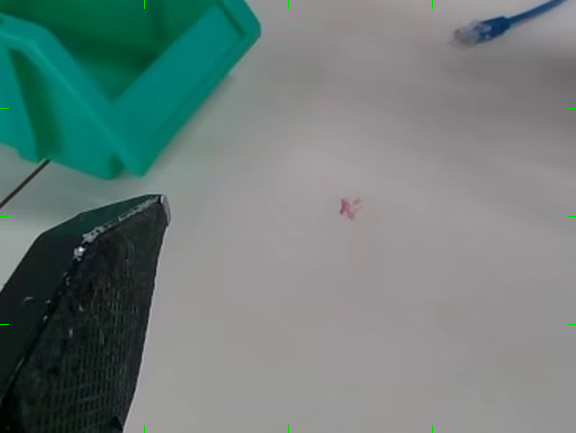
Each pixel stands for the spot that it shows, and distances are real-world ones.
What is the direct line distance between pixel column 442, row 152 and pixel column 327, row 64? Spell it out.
nine centimetres

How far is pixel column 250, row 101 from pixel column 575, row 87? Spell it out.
nineteen centimetres

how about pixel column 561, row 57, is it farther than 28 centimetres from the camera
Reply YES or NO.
YES

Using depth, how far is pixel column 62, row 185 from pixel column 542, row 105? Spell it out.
twenty-five centimetres

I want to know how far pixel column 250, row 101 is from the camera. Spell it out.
thirty-two centimetres

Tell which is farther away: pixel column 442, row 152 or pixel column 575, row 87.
pixel column 575, row 87

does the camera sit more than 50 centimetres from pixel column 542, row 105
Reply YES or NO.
NO

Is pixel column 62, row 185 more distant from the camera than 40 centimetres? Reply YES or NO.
NO

